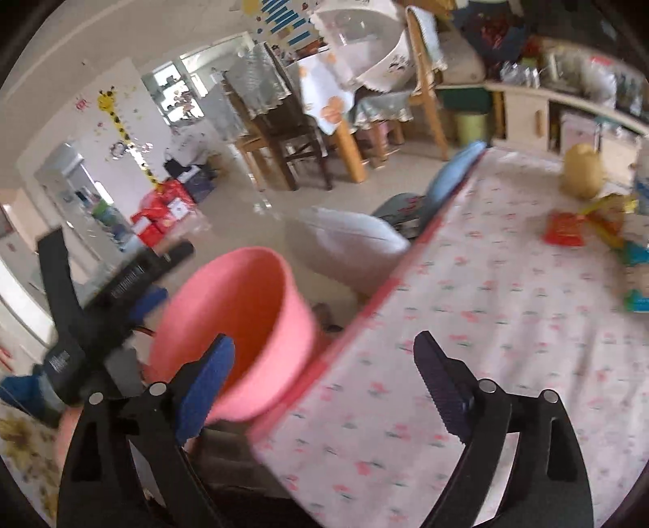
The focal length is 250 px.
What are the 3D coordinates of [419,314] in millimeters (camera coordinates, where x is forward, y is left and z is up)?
(222, -88, -43)

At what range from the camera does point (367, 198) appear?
1.247 m

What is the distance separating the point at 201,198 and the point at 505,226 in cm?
308.6

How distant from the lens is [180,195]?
7.935 feet

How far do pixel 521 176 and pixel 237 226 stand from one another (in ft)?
5.525

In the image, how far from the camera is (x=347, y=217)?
13.83 inches

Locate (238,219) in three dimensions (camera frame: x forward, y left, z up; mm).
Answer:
(1771, 658, 371)

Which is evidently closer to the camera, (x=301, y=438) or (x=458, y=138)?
(x=301, y=438)

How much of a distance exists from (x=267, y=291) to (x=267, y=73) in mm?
1111

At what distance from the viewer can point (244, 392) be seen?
0.184 m

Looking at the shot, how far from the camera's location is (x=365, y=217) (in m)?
0.336

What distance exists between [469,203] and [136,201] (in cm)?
329.0

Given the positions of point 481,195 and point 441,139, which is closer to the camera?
point 481,195

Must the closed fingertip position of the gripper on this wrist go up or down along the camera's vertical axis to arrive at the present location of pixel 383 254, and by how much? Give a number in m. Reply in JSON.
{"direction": "up", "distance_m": 0.055}

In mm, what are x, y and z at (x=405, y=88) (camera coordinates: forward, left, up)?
(1033, -422, 962)

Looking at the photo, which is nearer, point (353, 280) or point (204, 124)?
point (353, 280)

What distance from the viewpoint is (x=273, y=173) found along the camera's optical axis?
2114 millimetres

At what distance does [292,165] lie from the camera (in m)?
1.620

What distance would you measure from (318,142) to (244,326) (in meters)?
1.197

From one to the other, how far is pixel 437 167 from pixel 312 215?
113.4 cm

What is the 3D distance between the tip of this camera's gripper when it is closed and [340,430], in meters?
0.107

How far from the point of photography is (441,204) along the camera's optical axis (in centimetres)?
32.8

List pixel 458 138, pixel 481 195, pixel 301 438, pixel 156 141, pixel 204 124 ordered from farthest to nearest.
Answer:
pixel 204 124 → pixel 156 141 → pixel 458 138 → pixel 481 195 → pixel 301 438

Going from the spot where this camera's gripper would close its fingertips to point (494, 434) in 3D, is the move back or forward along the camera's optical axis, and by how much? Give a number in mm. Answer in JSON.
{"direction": "back", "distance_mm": 84}

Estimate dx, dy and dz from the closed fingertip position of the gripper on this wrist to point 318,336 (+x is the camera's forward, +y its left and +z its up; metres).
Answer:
(0.138, 0.010, -0.037)

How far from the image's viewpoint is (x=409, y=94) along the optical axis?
1.009 meters

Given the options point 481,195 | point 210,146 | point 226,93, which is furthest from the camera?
point 210,146
